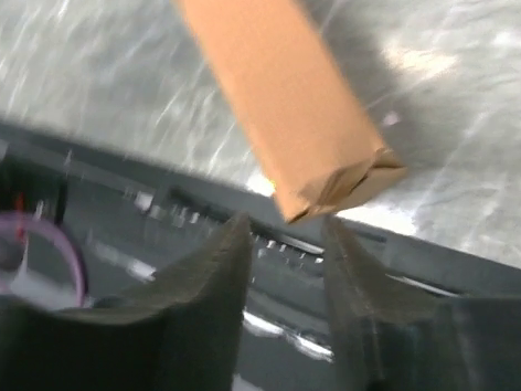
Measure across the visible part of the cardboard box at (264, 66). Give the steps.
True size ≈ 5.5 cm
Endpoints: (224, 92), (317, 33)
Size in pixels = √((317 - 224)² + (92 - 33)²) = 110 px
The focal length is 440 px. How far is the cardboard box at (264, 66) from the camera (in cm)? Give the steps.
Depth = focal length · true size / size in pixels = 440 · 5.5 / 110 = 22.0 cm
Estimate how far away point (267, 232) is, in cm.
33.8
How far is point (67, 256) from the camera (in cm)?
44.0
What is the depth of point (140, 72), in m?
0.395
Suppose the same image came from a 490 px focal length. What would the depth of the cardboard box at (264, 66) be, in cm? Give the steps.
Depth = focal length · true size / size in pixels = 490 · 5.5 / 110 = 24.5 cm
